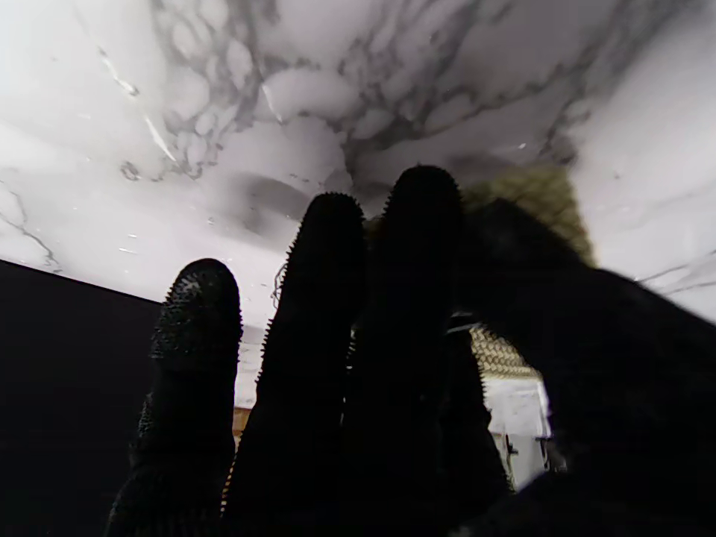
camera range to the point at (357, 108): 3.7 in
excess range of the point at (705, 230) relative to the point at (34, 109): 1.9 in
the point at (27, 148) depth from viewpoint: 4.1 in
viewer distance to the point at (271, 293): 7.5 in
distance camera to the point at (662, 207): 5.1 in
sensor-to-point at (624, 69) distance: 3.4 in
